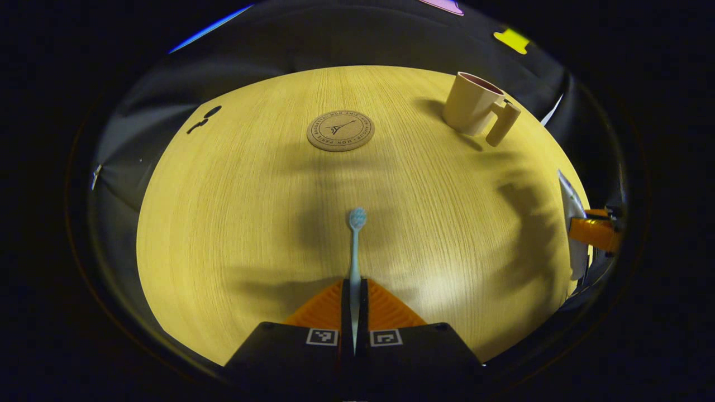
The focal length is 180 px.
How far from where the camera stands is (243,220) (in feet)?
0.55

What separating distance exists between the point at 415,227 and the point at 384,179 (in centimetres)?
6.5

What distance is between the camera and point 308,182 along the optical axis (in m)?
0.18

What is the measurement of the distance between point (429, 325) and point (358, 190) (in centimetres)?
14.7

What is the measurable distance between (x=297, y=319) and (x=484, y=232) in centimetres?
19.4

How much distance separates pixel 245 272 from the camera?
0.473 ft

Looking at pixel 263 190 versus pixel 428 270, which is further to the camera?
pixel 263 190

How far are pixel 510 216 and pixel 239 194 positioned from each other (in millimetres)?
334

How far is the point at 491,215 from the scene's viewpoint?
6.49 inches

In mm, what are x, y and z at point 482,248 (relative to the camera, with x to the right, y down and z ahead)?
(132, 51, 150)

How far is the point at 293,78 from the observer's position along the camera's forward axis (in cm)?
30.6

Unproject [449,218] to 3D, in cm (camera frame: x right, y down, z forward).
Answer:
(9.4, 1.5, 16.5)

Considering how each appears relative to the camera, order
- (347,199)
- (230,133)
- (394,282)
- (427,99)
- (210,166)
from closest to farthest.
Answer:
(394,282) → (347,199) → (210,166) → (230,133) → (427,99)

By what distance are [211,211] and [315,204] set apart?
143 mm

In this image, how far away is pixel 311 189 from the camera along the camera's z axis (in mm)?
180

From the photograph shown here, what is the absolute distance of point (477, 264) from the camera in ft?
0.47

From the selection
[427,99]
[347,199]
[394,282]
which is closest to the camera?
[394,282]

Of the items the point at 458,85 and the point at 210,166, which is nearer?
the point at 458,85

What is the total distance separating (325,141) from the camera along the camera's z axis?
0.21 meters

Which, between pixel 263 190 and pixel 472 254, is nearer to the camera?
pixel 472 254

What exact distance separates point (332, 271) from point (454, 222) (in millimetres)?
131

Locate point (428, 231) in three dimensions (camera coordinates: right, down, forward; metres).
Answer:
(0.069, 0.028, 0.160)

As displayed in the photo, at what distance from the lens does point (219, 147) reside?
216 mm
